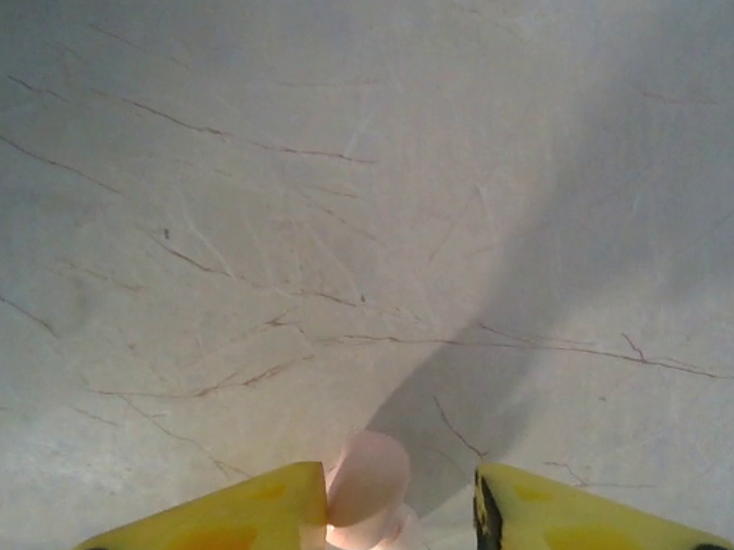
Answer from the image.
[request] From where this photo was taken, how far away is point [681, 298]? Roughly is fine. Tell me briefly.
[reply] Around 4 inches.
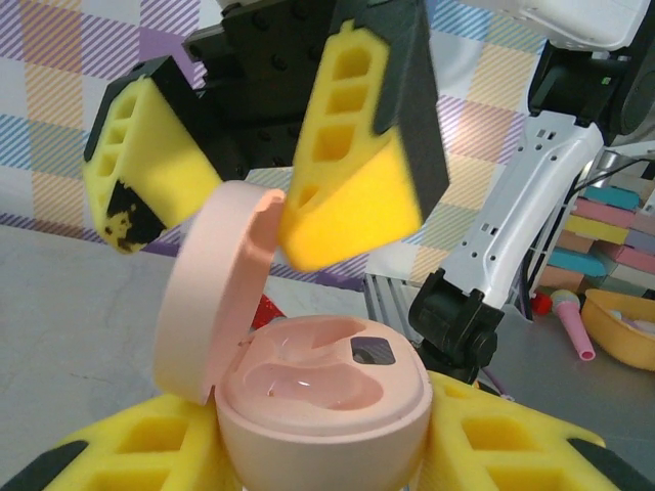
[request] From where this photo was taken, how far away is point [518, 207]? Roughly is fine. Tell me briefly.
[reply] Around 15 inches.
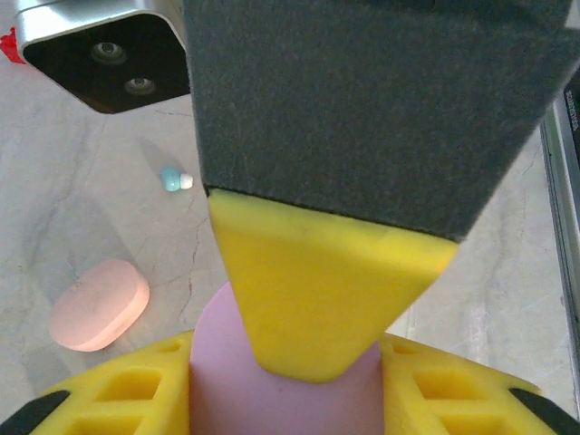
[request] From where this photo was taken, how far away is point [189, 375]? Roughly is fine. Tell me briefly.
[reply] Around 3 inches.
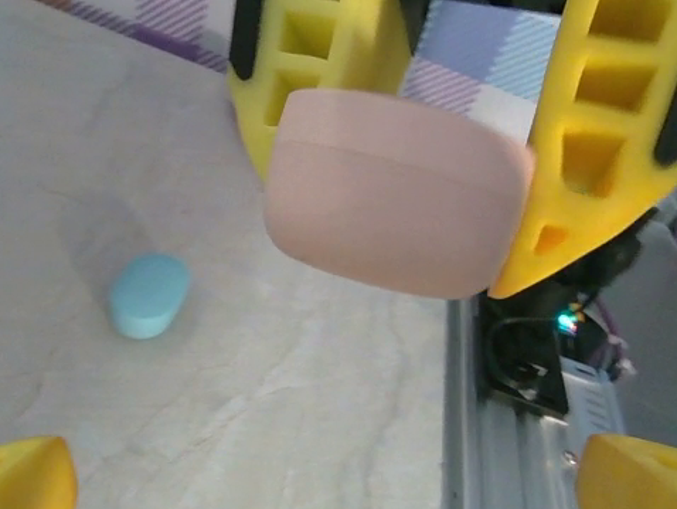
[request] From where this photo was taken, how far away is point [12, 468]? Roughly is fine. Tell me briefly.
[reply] Around 3 inches.
